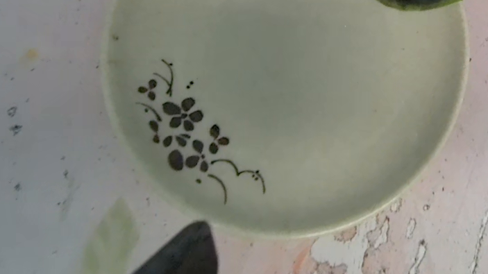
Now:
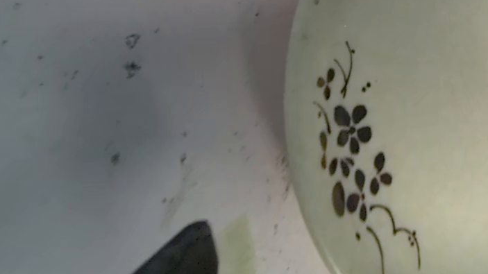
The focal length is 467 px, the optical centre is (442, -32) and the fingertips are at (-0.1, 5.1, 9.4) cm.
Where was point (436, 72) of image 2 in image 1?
[247, 57]
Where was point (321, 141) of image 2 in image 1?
[151, 126]
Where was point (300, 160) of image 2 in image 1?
[133, 142]
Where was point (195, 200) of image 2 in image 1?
[81, 197]
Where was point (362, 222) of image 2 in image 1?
[202, 172]
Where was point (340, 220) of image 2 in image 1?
[179, 173]
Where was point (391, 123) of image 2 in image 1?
[219, 103]
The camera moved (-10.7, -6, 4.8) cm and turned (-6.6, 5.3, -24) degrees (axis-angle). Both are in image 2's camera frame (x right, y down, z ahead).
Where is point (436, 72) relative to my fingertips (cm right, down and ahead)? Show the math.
Match in image 1: (247, 57)
Lens distortion: small
Without the rotation = (247, 57) rotated by (6.6, -5.3, 24) degrees = (187, -93)
Shift in x = 187 - 436 = -249 px
Pixels from centre = 187 - 442 = -255 px
Depth = (focal length × move right - pixels from centre × move ahead) / shift = (467 × (-10.7) - (-255) × 4.8) / (-249) = (-4996.9 - (-1224)) / (-249) = -3772.9 / (-249) = 15.2 cm
Right of the camera ≈ -0.2 cm
Down from the camera ≈ 3.1 cm
Offset = (right, down, depth) - fingertips = (-0.2, 3.1, 15.2) - (-0.1, 5.1, 9.4) = (-0.1, -2.0, 5.8) cm
Is that point where the fingertips would close? no
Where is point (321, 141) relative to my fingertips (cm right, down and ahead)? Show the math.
Match in image 1: (151, 126)
Lens distortion: small
Without the rotation = (151, 126) rotated by (6.6, -5.3, 24) degrees = (63, -68)
Shift in x = 63 - 321 = -258 px
Pixels from centre = 63 - 442 = -379 px
Depth = (focal length × move right - pixels from centre × move ahead) / shift = (467 × (-10.7) - (-379) × 4.8) / (-258) = (-4996.9 - (-1819.2)) / (-258) = -3177.7 / (-258) = 12.3 cm
Right of the camera ≈ -3.2 cm
Down from the camera ≈ 4.2 cm
Offset = (right, down, depth) - fingertips = (-3.2, 4.2, 12.3) - (-0.1, 5.1, 9.4) = (-3.1, -0.9, 2.9) cm
Is that point where the fingertips would close? no
